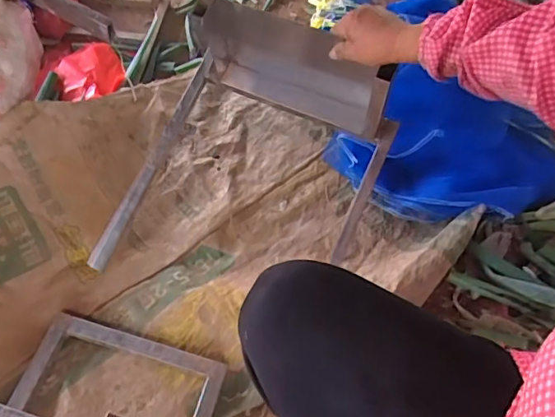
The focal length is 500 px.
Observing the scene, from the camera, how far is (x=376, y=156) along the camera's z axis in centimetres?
77.2

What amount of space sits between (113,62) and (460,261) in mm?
960

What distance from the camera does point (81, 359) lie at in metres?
0.80

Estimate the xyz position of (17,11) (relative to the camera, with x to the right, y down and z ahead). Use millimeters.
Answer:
(-468, -354, 863)

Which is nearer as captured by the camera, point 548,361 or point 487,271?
point 548,361

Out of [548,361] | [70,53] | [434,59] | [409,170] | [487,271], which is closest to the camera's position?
[548,361]

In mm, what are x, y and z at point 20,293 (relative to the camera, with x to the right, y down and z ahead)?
(-433, 142, 826)

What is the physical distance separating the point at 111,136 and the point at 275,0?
28.66 inches

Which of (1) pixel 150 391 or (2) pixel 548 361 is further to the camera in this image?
(1) pixel 150 391

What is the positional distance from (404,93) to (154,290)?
2.115 ft

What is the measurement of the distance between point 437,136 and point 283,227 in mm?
362

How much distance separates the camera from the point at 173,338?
82.1cm

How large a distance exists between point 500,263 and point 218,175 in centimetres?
55.2

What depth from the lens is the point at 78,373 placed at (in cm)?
79.1

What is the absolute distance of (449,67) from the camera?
0.54 m

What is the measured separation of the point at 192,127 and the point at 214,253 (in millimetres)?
334

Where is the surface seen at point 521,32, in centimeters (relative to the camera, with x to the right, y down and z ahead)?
(22.4, -16.2, 46.5)

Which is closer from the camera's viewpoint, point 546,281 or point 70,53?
point 546,281

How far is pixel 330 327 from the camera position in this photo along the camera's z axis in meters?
0.43

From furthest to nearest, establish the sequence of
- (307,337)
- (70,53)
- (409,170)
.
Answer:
(70,53) → (409,170) → (307,337)

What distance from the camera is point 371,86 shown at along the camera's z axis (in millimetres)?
782

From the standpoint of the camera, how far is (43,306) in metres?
0.84

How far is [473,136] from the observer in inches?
39.39
